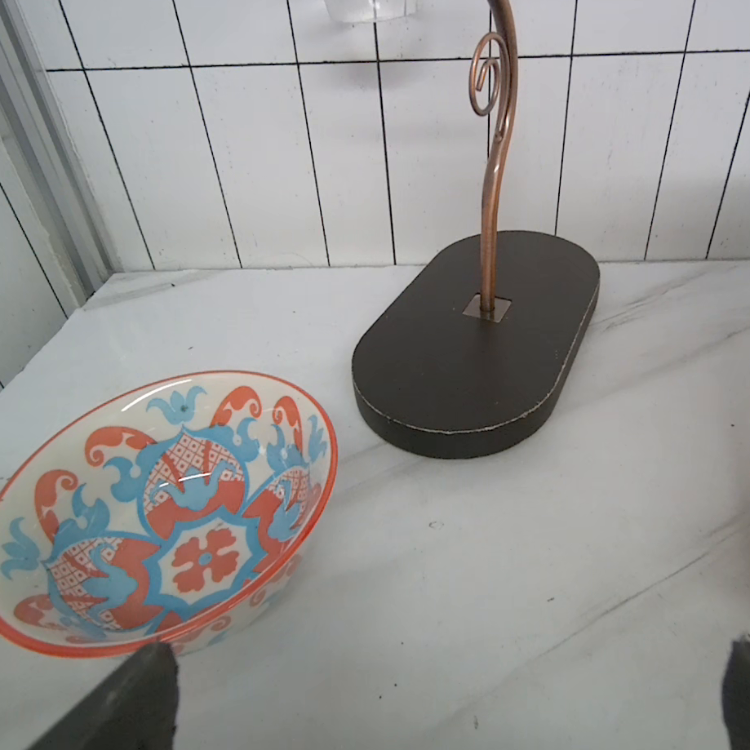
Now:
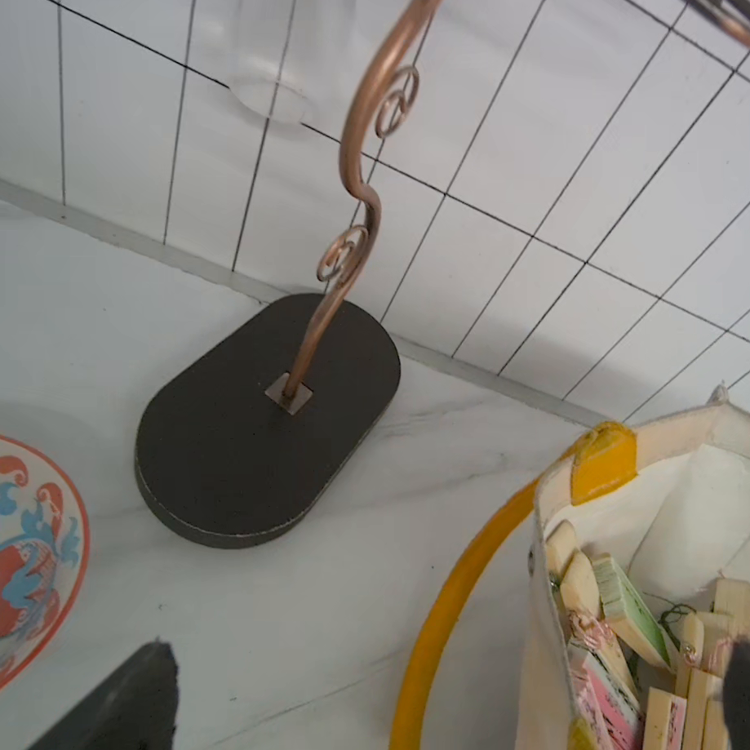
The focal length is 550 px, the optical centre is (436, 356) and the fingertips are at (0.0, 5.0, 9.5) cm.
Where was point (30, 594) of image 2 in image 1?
[294, 523]
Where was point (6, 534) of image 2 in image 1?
[258, 479]
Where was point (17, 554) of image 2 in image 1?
[272, 495]
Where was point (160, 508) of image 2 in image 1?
[397, 428]
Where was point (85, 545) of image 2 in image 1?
[331, 437]
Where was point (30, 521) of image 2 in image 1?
[275, 453]
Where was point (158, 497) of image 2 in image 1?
[391, 415]
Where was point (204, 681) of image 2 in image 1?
[507, 586]
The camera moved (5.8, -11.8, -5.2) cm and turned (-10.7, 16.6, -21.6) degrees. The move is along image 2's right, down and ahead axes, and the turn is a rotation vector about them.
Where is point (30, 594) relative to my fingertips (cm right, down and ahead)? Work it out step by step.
Match in image 1: (294, 523)
Lens distortion: small
Corrected for the turn = (294, 523) rotated by (10.7, -16.6, 21.6) degrees = (75, 331)
Parallax in y = 331 − 594 = -263 px
Pixels from centre = 331 − 356 = -25 px
Depth = (focal length × move down − pixels from centre × move ahead) / parallax = (550 × (-11.8) − (-25) × (-5.2)) / (-263) = (-6490 − 130) / (-263) = -6620 / (-263) = 25.2 cm
Right of the camera ≈ -18.7 cm
Down from the camera ≈ 10.3 cm
From the fingertips = (right, down, depth) − fingertips = (-18.7, 10.3, 25.2) − (0.0, 5.0, 9.5) = (-18.7, 5.3, 15.7) cm
Between the fingers? no
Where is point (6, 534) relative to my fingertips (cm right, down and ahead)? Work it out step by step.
Match in image 1: (258, 479)
Lens distortion: small
Corrected for the turn = (258, 479) rotated by (10.7, -16.6, 21.6) degrees = (45, 270)
Parallax in y = 270 − 534 = -264 px
Pixels from centre = 270 − 356 = -86 px
Depth = (focal length × move down − pixels from centre × move ahead) / parallax = (550 × (-11.8) − (-86) × (-5.2)) / (-264) = (-6490 − 447.2) / (-264) = -6937.2 / (-264) = 26.3 cm
Right of the camera ≈ -20.7 cm
Down from the camera ≈ 8.0 cm
From the fingertips = (right, down, depth) − fingertips = (-20.7, 8.0, 26.3) − (0.0, 5.0, 9.5) = (-20.7, 3.0, 16.8) cm
Between the fingers? no
